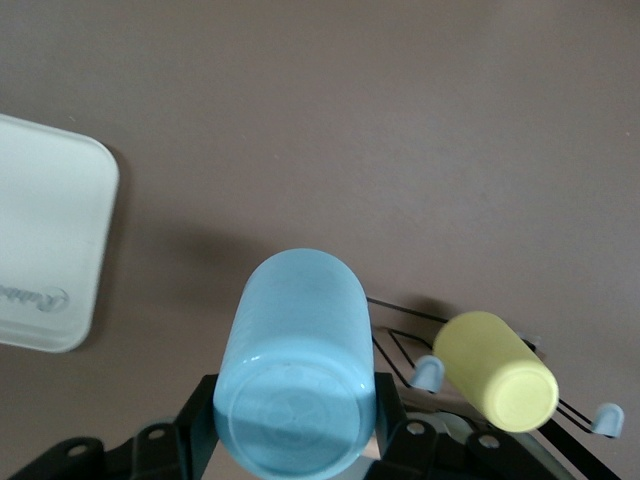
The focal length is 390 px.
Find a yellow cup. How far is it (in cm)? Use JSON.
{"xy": [501, 377], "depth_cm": 27.4}
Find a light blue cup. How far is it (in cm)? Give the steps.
Location: (294, 399)
Edges: (222, 364), (372, 364)
Span in the image = 372 − 222 = 150 px
Actual span ≈ 5.4 cm
Depth = focal length × actual span / span in the image = 390 × 5.4 / 150 = 14.0 cm
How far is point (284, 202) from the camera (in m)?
0.40
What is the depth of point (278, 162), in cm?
39.7
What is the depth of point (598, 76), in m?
0.41
